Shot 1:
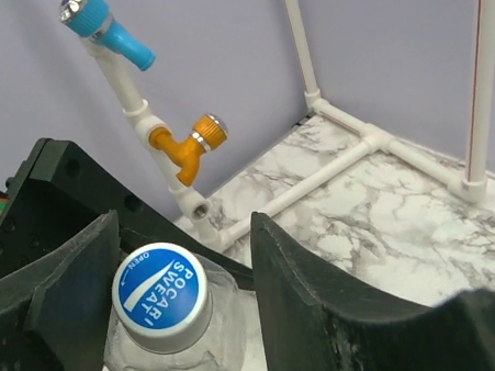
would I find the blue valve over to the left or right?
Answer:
left
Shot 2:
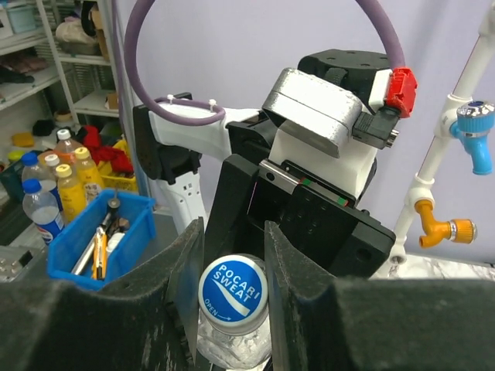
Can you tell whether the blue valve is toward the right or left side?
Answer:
right
